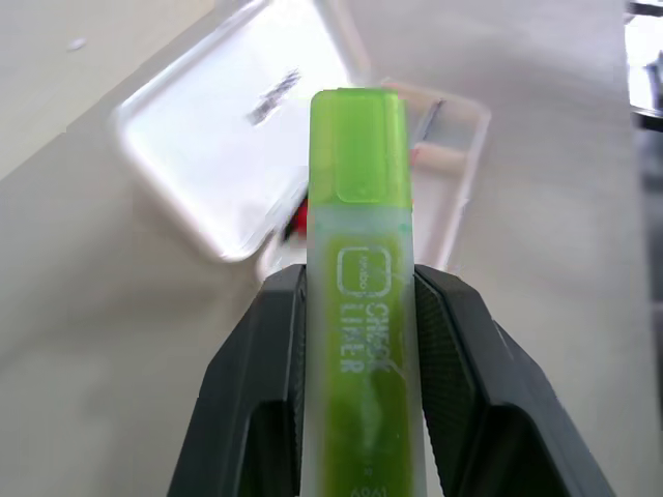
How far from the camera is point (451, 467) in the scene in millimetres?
66

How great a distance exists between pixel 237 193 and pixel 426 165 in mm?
140

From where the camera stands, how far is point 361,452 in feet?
0.250

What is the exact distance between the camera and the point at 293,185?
0.226 metres

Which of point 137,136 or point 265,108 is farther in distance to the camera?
point 265,108

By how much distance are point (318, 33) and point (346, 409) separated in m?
0.238

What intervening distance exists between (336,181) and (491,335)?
0.049 m

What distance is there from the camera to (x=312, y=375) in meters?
0.082

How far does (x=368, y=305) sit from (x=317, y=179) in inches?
1.30

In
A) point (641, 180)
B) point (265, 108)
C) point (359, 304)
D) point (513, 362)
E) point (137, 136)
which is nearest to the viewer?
point (513, 362)

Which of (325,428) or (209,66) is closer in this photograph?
(325,428)

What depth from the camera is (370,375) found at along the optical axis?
7.9 centimetres

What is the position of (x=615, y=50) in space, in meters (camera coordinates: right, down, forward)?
(0.274, -0.193, 0.380)

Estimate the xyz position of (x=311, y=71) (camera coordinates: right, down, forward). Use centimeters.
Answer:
(-1.1, -10.8, 24.3)

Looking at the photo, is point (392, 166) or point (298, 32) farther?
point (298, 32)

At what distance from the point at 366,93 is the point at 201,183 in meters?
0.102

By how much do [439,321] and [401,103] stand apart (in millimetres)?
62

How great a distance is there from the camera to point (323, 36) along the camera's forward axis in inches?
9.96

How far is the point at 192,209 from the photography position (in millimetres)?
176

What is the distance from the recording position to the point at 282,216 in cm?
22.0

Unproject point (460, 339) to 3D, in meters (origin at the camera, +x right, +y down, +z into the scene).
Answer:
(0.021, 0.014, 0.065)

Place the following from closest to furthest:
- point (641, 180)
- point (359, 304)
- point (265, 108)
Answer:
point (359, 304), point (265, 108), point (641, 180)

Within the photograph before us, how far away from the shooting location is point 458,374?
0.206ft
